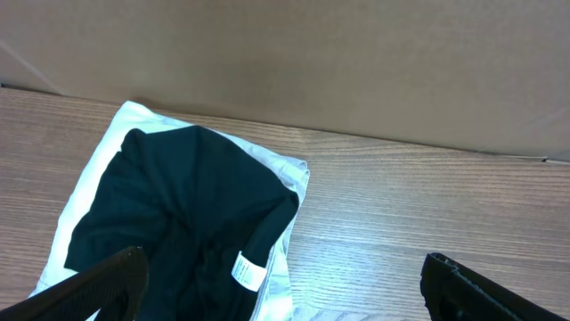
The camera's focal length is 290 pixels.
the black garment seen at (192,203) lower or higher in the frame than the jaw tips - higher
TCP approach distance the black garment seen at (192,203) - 18.5 cm
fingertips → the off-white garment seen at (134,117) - 35.6 cm
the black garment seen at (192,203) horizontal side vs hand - left
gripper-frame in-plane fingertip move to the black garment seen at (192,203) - left 9.9 cm and down 10.4 cm
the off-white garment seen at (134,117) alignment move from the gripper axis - left 19.9 cm and down 4.2 cm
